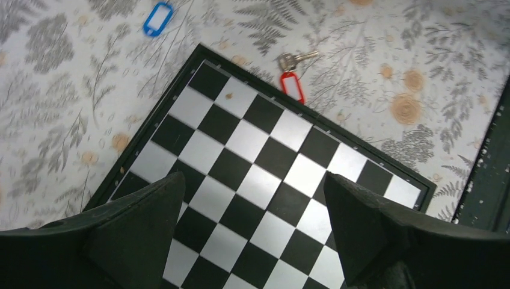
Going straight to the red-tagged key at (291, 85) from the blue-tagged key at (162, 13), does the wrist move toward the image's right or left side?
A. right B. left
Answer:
A
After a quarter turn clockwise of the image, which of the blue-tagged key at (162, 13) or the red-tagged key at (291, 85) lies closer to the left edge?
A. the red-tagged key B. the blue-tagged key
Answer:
A
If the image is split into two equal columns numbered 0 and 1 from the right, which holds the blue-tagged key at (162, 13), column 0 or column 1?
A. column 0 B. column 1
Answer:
B
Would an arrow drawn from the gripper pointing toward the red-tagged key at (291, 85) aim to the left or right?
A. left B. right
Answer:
B
